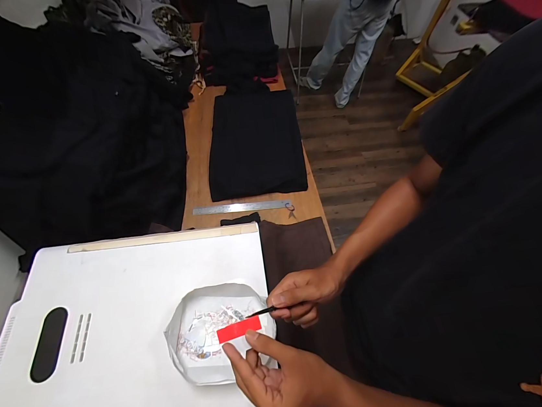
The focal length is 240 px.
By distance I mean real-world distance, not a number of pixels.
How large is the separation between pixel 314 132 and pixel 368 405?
193.4 centimetres

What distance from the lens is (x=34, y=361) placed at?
44.2cm

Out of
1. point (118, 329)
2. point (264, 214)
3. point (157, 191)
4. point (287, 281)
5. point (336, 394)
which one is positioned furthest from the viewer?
point (264, 214)

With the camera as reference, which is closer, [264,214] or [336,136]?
[264,214]

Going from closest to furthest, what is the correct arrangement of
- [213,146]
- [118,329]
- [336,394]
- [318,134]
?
[336,394] → [118,329] → [213,146] → [318,134]

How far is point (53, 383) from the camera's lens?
42.4 cm

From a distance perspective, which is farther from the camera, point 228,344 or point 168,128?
point 168,128

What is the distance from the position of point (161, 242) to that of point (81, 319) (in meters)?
0.202

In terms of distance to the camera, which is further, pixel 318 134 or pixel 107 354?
pixel 318 134

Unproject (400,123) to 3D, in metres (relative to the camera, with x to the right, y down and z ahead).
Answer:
(1.149, -0.705, 2.112)

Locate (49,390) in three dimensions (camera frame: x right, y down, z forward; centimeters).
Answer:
(-38.8, 32.8, 41.8)

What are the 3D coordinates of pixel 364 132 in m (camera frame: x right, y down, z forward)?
(0.807, -0.611, 2.057)

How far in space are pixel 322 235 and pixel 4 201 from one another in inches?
30.78

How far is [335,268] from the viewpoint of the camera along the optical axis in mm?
383

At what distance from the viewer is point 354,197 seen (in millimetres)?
1737

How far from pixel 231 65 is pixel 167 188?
0.661 m

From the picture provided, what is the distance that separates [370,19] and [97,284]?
2169mm

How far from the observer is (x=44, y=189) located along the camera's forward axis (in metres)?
0.525

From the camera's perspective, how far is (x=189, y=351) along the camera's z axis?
449 millimetres

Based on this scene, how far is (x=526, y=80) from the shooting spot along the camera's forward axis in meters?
0.215

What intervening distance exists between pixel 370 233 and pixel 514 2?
185.6 centimetres

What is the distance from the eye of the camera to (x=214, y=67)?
1037 millimetres

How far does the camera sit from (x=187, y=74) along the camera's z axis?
3.494 ft
